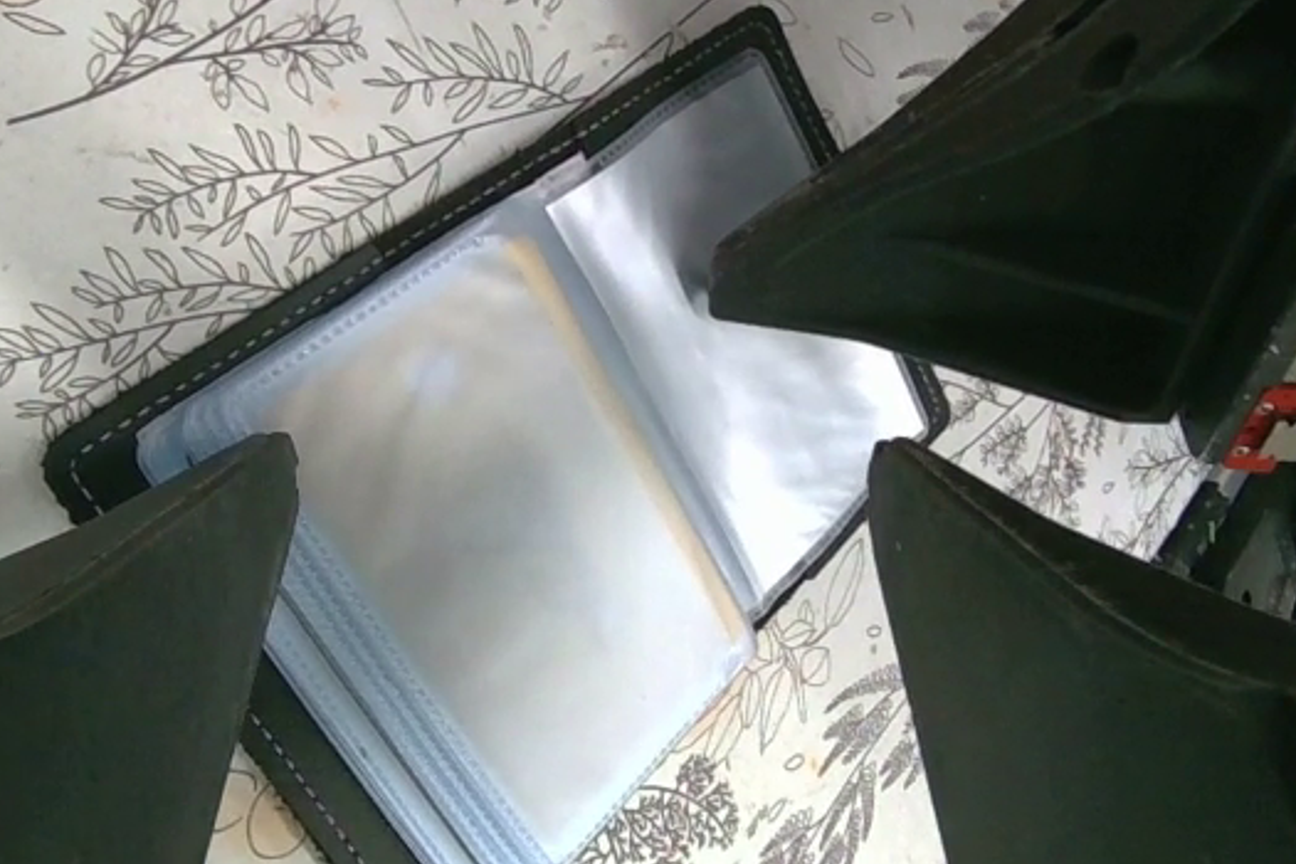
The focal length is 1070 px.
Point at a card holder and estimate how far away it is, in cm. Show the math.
Position in the image: (581, 448)
Edge pixels: (398, 228), (697, 711)
Size in the image = √((697 - 398)² + (711 - 228)²) = 568 px
Real size ≈ 10.1 cm
Distance from the camera = focal length × real size / size in the image = 1070 × 10.1 / 568 = 19.0 cm
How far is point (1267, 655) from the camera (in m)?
0.074
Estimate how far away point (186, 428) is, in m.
0.153
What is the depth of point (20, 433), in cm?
14.4
